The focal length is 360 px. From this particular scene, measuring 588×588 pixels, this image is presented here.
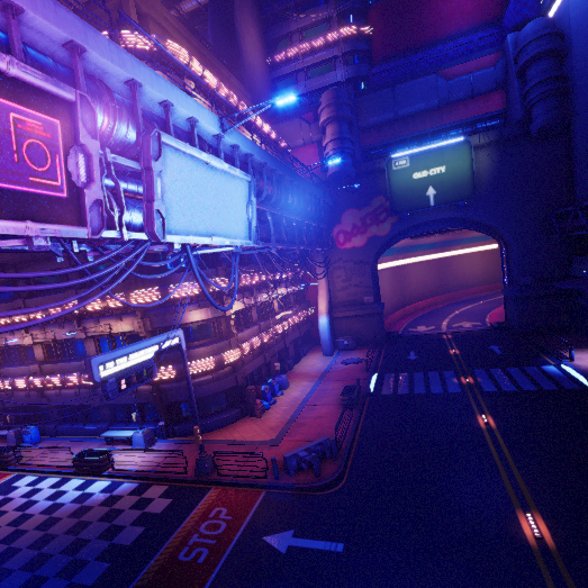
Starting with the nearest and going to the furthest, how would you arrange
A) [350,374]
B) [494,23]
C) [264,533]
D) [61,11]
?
[61,11], [264,533], [350,374], [494,23]

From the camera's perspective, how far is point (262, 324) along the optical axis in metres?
28.7

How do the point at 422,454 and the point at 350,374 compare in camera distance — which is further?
the point at 350,374

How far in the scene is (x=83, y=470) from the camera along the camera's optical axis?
18.8 meters

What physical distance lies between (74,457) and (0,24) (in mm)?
19491

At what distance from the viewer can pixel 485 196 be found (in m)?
34.9

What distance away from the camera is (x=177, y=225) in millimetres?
11521

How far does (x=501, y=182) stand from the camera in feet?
113

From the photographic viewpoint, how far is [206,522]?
536 inches

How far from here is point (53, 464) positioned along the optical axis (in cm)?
2023

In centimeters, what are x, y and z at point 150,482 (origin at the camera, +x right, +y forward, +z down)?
(-724, 1713, 950)

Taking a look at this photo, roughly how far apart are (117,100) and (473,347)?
32614 mm

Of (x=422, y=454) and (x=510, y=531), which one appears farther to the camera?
(x=422, y=454)

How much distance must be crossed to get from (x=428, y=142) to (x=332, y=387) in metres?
27.1

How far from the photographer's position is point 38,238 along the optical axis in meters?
7.75

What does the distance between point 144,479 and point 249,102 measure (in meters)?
34.3

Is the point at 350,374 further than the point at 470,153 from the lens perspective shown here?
No

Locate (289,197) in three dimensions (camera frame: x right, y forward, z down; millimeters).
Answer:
(-356, 24569, -6366)

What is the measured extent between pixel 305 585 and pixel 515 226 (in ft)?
114

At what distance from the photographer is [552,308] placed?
3372cm

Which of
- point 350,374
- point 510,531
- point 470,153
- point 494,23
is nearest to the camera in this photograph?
point 510,531

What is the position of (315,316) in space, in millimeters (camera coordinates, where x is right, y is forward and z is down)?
(2468, 42952, 2813)

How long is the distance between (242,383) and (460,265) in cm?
5507
